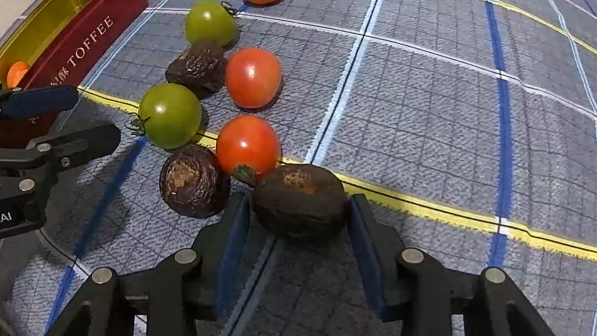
Before the grasp: does the dark fruit at [297, 202] fit within a 7 centimeters grip aperture? Yes or no?
Answer: Yes
How far does the camera sit from the green fruit at [208, 21], in cm?
Answer: 17 centimeters
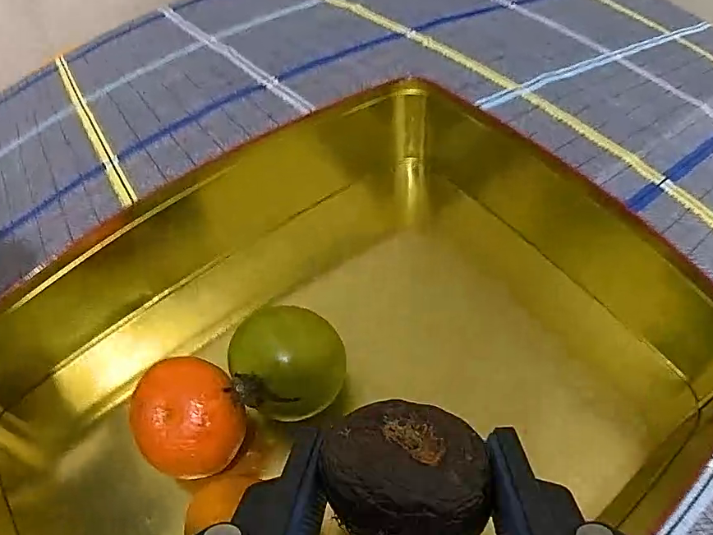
Before the grasp: does the green fruit at [284, 357] fit within a 6 centimeters grip aperture? Yes or no?
Answer: Yes
How far does the camera sit from the green fruit at [284, 357], in cm?
Answer: 14 centimeters
